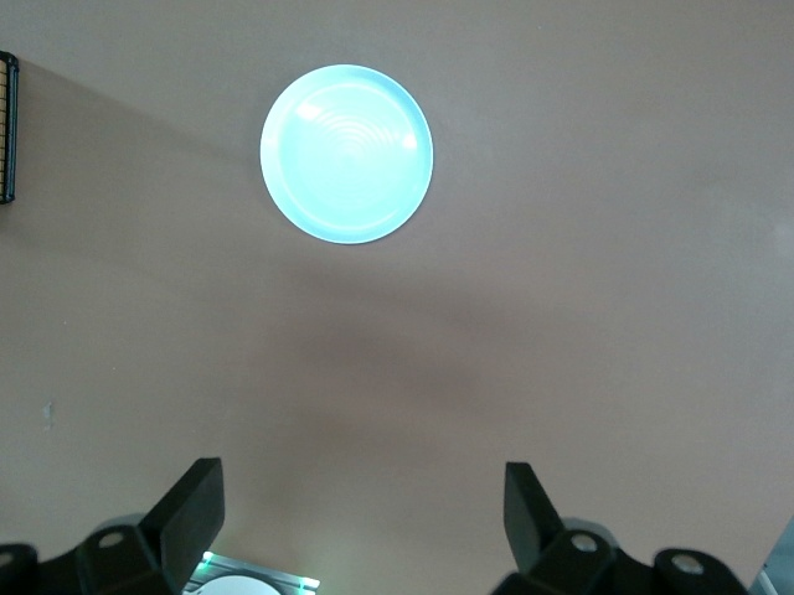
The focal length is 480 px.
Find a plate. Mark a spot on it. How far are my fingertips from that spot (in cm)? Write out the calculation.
Where the fingertips would meet: pixel (368, 474), depth ≈ 16.4 cm
Plate: pixel (345, 151), depth ≈ 52.6 cm
Forward = object depth - fingertip depth = 52.6 - 16.4 = 36.2 cm
Right of the fingertips ≈ -4.9 cm
Down from the fingertips ≈ -22.2 cm
Total distance = √(forward² + right² + down²) = √(36.2² + (-4.9)² + (-22.2)²) = 42.7 cm
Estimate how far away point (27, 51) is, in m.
0.506
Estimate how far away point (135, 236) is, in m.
0.552
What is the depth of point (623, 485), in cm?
62.6
